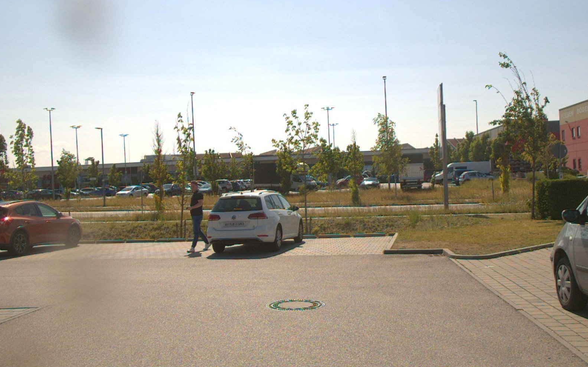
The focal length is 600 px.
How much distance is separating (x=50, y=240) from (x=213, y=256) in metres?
6.85

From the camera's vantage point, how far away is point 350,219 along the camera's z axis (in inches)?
1055

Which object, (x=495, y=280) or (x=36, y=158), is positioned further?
(x=36, y=158)

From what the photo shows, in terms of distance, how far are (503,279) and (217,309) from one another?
4.67m

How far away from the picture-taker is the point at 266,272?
1084 cm

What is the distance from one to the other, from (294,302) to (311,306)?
0.40 metres

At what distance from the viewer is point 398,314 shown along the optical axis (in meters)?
6.94

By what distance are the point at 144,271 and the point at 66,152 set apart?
52977 millimetres

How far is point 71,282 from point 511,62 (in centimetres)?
1796

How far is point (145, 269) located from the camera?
39.6 ft

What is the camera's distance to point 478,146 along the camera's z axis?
74521 mm

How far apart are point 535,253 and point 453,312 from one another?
6.00 meters

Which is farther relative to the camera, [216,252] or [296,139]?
[296,139]

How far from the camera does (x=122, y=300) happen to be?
8.38 metres

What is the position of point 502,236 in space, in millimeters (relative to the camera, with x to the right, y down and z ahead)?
(5172, 1255, 14766)

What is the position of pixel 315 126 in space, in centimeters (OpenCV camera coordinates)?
(83, -207, 2299)

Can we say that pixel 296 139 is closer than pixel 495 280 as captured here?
No

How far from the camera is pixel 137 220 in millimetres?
32942

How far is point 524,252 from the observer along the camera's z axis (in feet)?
40.7

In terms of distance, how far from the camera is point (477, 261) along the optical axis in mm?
11390

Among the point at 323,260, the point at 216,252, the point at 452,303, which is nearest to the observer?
the point at 452,303

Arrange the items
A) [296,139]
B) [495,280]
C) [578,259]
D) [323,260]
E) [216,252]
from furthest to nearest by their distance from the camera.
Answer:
1. [296,139]
2. [216,252]
3. [323,260]
4. [495,280]
5. [578,259]

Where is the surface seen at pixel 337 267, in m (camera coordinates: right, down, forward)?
(0.82, 1.50, 11.19)
